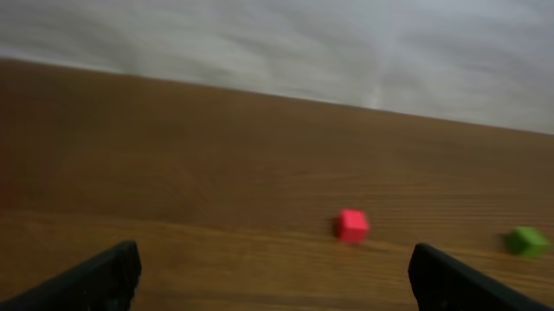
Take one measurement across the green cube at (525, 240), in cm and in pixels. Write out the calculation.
True size ≈ 3.7 cm
Edge pixels: (525, 226), (525, 257)
Apparent size = 257 − 226 = 31 px
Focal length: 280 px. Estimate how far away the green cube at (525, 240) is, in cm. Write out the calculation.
Depth = focal length × true size / apparent size = 280 × 3.7 / 31 = 33.4 cm
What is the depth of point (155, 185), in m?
0.353
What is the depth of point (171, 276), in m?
0.260
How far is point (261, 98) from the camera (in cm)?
61.2
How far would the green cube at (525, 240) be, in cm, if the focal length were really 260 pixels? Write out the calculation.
Depth = focal length × true size / apparent size = 260 × 3.7 / 31 = 31.0 cm
